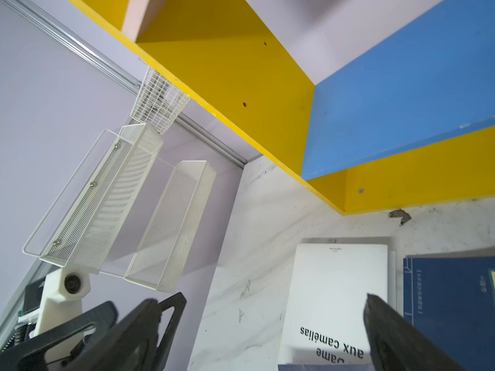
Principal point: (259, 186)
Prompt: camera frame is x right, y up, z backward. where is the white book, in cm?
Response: (13.0, -13.2, -34.5)

